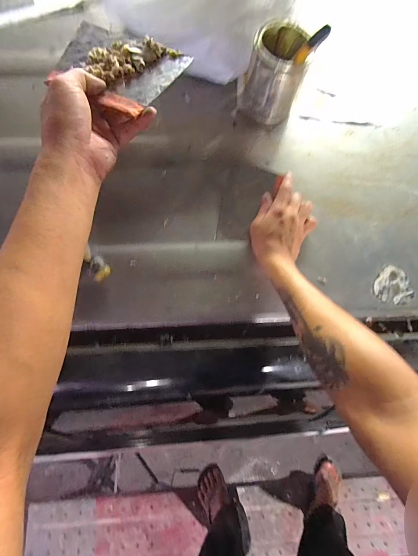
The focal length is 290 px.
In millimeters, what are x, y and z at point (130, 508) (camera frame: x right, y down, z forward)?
(-285, 838, 1048)

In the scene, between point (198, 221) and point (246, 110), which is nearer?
point (198, 221)

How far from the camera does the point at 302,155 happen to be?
53.4 cm

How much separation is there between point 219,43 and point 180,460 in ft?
7.273

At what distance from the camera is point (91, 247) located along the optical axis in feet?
1.476

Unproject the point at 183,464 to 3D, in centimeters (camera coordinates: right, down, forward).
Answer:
(-16.9, 126.5, 194.8)

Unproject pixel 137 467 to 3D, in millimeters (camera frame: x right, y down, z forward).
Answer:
(-459, 1228, 1867)

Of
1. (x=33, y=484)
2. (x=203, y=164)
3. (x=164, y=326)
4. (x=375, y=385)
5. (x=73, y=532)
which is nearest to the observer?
(x=375, y=385)

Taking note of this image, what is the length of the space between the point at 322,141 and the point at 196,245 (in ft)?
1.050

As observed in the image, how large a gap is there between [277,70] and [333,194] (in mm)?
220

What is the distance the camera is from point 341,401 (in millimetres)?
285

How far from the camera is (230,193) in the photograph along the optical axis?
19.45 inches

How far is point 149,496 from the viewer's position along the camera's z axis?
1.072m

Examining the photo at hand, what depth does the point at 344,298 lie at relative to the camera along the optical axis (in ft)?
1.621

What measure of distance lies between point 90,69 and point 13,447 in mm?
349

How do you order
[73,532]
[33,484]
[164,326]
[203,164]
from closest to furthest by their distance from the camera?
[164,326] → [203,164] → [73,532] → [33,484]

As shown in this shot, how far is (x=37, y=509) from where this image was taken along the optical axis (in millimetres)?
1030

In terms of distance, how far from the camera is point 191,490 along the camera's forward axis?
108.9 centimetres

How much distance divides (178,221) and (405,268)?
0.404m

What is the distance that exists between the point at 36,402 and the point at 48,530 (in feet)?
3.989

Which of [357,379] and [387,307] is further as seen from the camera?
[387,307]

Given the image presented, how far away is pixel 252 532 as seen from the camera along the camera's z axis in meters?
1.029

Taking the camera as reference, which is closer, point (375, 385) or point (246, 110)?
point (375, 385)
